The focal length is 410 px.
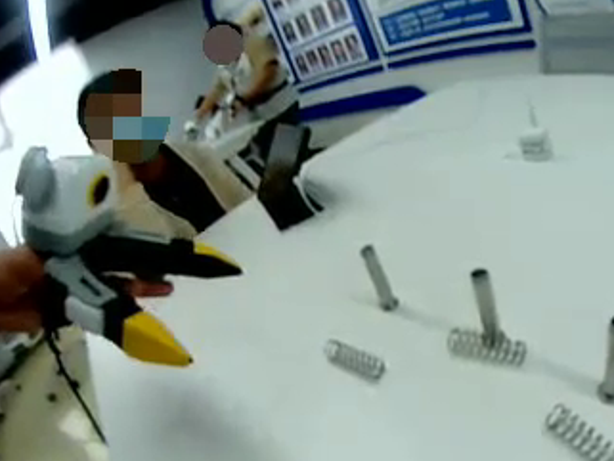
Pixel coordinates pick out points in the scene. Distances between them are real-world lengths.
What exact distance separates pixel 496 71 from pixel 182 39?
11.547 ft

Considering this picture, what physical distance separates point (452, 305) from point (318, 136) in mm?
3791

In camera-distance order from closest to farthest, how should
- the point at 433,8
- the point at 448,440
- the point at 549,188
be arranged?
the point at 448,440
the point at 549,188
the point at 433,8

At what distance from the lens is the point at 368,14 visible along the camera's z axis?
2.610 meters

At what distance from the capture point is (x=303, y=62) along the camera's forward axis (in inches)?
135.99

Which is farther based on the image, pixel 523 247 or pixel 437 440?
pixel 523 247

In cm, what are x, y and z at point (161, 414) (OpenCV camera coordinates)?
(-14.6, 16.4, 33.8)

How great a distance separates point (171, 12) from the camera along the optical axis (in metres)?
4.027

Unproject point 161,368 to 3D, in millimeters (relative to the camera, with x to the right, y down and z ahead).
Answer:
(-167, 143, 409)

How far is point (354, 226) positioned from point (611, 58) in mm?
1680

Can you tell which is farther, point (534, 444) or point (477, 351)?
point (477, 351)

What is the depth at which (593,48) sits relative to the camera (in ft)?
4.442

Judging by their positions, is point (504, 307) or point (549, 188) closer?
point (504, 307)

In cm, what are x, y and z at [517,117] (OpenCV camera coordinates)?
(35.8, -21.7, 62.9)

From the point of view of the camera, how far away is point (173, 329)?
474 mm

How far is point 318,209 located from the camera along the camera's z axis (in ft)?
1.921

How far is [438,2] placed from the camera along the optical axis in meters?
2.132

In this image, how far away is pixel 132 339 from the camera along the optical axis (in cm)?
21.6

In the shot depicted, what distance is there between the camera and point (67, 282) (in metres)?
0.230

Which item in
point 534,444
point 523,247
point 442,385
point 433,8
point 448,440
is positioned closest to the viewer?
point 534,444

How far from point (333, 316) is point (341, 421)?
0.117 meters

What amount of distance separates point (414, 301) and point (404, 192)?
234 millimetres

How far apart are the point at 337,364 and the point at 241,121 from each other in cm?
229.2
